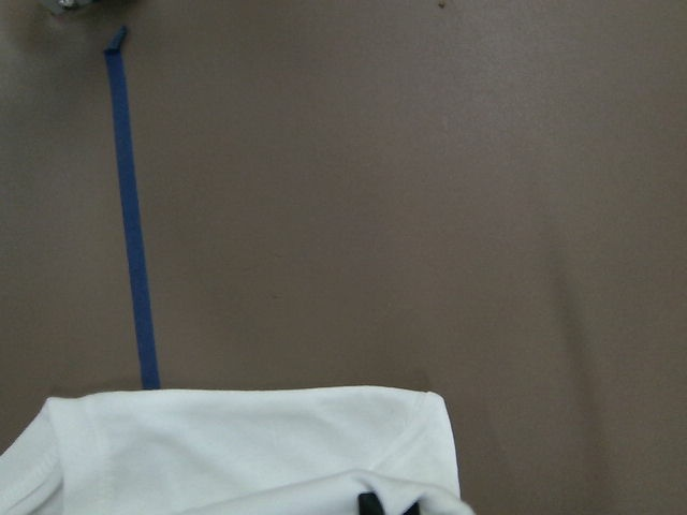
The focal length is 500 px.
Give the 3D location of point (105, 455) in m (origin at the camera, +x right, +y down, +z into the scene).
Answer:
(-0.124, 0.104, 0.257)

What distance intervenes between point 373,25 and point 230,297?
0.534 feet

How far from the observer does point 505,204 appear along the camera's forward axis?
0.24m

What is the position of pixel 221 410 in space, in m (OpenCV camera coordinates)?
(-0.062, 0.078, 0.251)

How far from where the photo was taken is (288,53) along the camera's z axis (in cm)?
26.9

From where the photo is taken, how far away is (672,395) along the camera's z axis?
0.732 feet

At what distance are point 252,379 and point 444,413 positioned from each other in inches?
3.79

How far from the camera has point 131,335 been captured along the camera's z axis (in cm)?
26.5

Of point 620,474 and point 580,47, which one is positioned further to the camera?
point 580,47

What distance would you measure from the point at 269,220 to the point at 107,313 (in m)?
0.10

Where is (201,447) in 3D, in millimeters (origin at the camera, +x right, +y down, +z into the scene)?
(-72, 97, 250)

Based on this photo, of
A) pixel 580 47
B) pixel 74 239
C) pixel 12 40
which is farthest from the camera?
pixel 12 40

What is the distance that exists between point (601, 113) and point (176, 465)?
274 millimetres

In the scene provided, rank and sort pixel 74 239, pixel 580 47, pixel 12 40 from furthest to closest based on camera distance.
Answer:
pixel 12 40
pixel 74 239
pixel 580 47

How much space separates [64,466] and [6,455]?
0.120 ft

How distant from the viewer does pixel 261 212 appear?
0.858 ft

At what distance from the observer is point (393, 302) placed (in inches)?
9.70

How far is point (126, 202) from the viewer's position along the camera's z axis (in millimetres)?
274

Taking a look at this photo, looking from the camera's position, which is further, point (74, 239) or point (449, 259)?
point (74, 239)

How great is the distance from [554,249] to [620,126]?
0.07 meters

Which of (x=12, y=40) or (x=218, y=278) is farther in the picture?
(x=12, y=40)

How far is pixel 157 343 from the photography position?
26.3cm

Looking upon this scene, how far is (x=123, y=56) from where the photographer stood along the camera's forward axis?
284 millimetres
